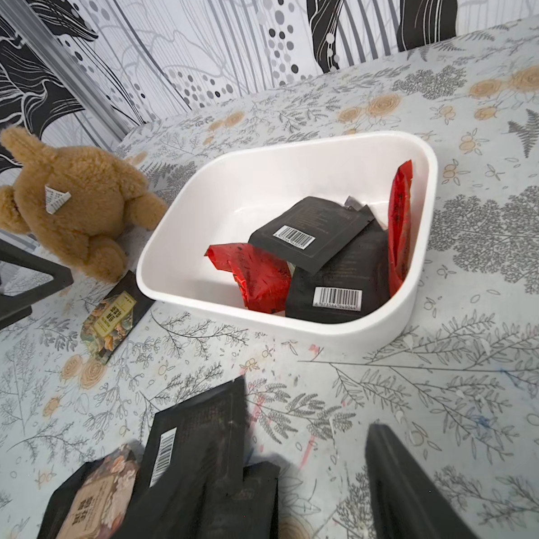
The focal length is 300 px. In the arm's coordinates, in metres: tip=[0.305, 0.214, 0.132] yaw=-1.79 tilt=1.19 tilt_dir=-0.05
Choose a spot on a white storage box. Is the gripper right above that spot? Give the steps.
White storage box: at (285, 156)
Going straight down, the gripper lands at: (370, 486)
Offset right in the image ≈ -0.029 m
Offset up in the image ≈ 0.242 m
Image right, in the arm's axes = (cos(yaw), sin(yaw)) = (cos(-1.79), sin(-1.79)) = (-0.217, -0.976)
Image up, in the arm's axes = (-sin(yaw), cos(yaw)) = (0.976, -0.217)
Move = offset right * image right + offset up * image up = -0.029 * (-0.217, -0.976) + 0.242 * (0.976, -0.217) = (0.242, -0.024) m
New position = tip + move = (0.305, 0.214) + (0.242, -0.024) = (0.547, 0.190) m
Length of the move = sqrt(0.242^2 + (-0.024)^2) = 0.243 m
Lined up (within 0.02 m)? 0.243 >= 0.02, so no
